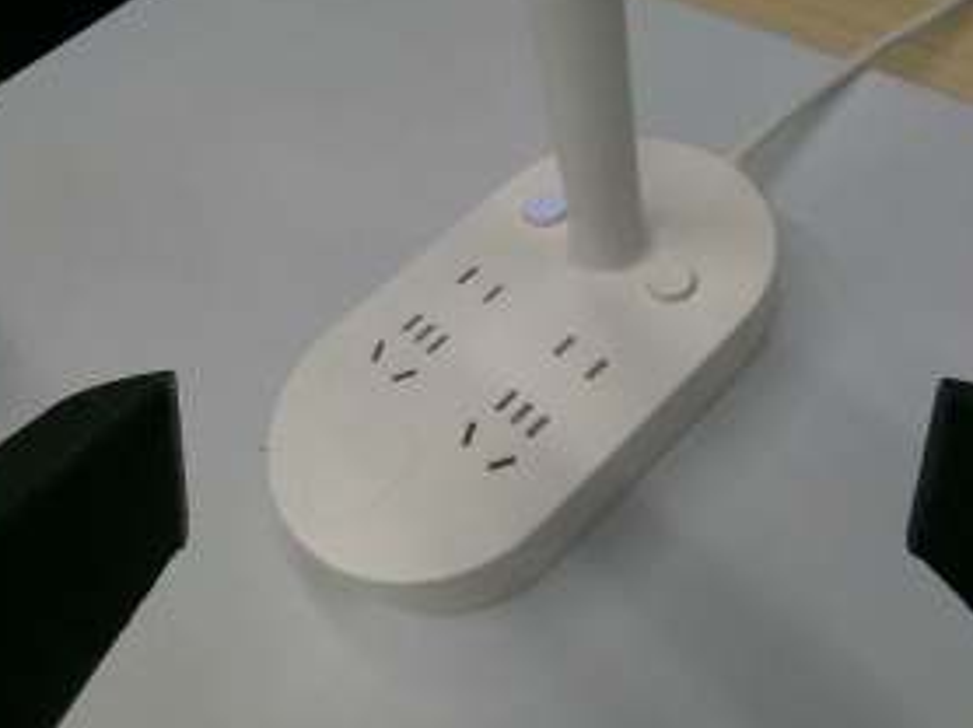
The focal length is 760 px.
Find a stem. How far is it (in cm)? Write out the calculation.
Location: (582, 78)
Endpoints: (544, 94), (631, 86)
Apparent size = sqrt((631 - 544)**2 + (94 - 86)**2) = 87 px
Actual size ~ 2.1 cm
Distance = focal length * actual size / apparent size = 760 * 2.1 / 87 = 18.3 cm
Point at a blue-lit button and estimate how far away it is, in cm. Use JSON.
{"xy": [540, 204], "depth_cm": 25.2}
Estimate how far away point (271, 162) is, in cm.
35.5
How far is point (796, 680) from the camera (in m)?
0.19
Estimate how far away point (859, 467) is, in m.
0.21
